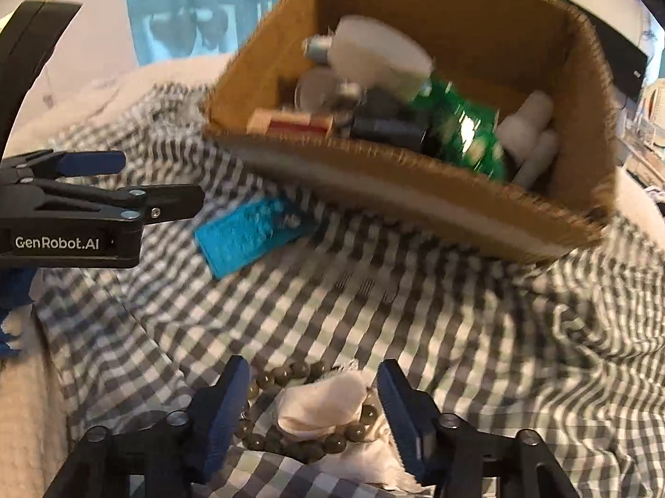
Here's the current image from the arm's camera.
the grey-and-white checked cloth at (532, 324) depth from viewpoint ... 6.7 inches.
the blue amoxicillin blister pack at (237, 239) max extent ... 3.7 inches.
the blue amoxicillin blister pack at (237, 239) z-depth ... 9.5 inches.
